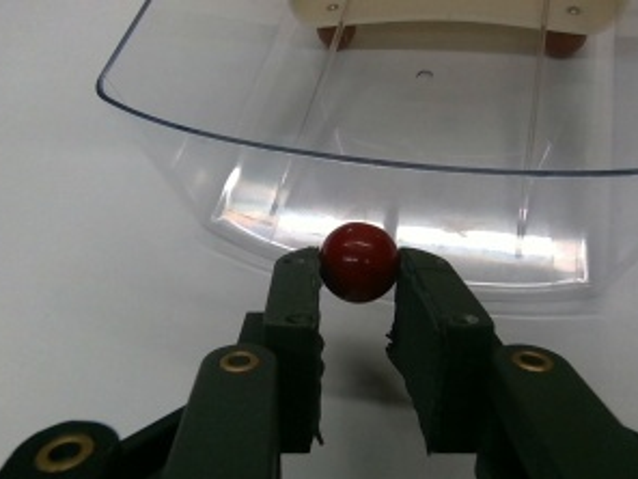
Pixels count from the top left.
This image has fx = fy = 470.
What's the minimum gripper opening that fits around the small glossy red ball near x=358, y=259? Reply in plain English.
I'd estimate 1.6cm.
